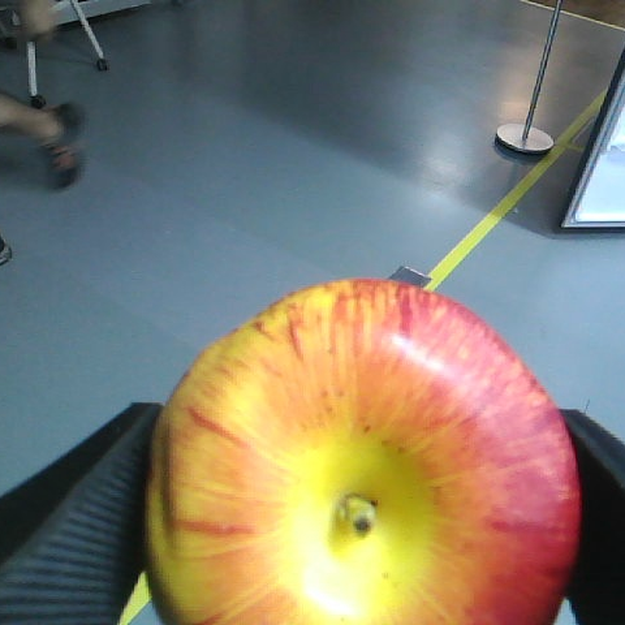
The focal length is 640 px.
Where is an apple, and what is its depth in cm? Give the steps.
Position in the image: (365, 461)
Edges: (151, 451), (572, 451)
Size in the image = 572 - 151 = 421 px
Real size ≈ 6.8 cm
Distance = focal length × real size / size in the image = 640 × 6.8 / 421 = 10.3 cm
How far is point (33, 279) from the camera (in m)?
1.892
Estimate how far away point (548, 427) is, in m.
0.104
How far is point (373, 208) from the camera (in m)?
2.418
